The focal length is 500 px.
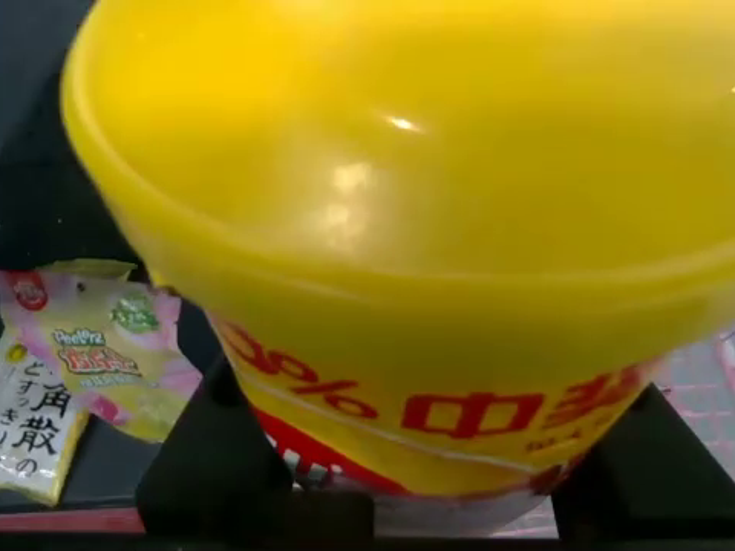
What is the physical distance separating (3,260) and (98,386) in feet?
1.043

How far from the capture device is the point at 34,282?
388 mm

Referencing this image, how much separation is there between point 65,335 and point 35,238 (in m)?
0.269

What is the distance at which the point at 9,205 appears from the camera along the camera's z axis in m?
0.553

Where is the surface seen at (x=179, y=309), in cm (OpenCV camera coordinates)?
(-13.6, 2.5, 36.1)

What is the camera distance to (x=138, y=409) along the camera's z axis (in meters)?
0.442

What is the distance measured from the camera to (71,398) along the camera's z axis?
0.507 m

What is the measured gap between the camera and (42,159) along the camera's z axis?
500mm

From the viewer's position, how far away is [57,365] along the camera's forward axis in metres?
0.423

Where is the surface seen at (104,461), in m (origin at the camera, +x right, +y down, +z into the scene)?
(-0.260, 0.184, 0.491)

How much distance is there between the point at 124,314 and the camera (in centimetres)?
37.2

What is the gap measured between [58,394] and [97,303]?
0.200 metres

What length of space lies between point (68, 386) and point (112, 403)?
4.0cm

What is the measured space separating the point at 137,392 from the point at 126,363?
0.043m

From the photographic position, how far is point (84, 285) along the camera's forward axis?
37.7 cm

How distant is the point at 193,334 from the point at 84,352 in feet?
0.334

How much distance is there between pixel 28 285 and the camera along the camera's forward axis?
391mm

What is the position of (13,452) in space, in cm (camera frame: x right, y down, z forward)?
(-34.5, 17.2, 48.3)
